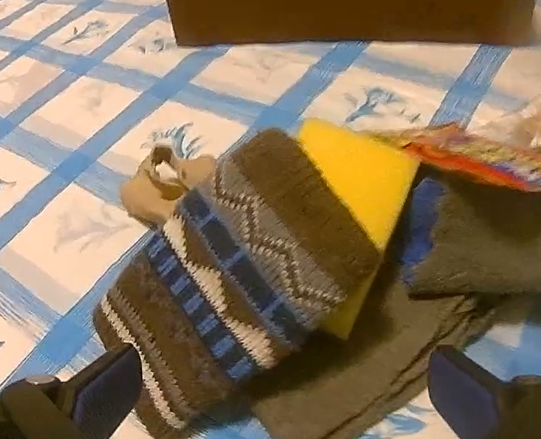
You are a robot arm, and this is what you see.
Operator: depth from camera for the point at column 391, row 190
a) 14.7 cm
b) 28.2 cm
c) 104.3 cm
d) 54.2 cm
Robot: b) 28.2 cm
Operator: Depth of the point at column 275, row 416 from the viewer?
a) 51.6 cm
b) 24.7 cm
c) 11.8 cm
d) 5.6 cm
Robot: b) 24.7 cm
Operator: How do the point at column 181, row 271 and the point at column 4, row 128 compare, which is closer to the camera?
a) the point at column 4, row 128
b) the point at column 181, row 271
Robot: b) the point at column 181, row 271
Operator: does the camera sit more than 50 cm from the point at column 354, row 340
a) No
b) Yes
Robot: a) No
Operator: Give the depth of the point at column 500, row 199 relative to the camera.
a) 17.8 cm
b) 27.5 cm
Robot: b) 27.5 cm
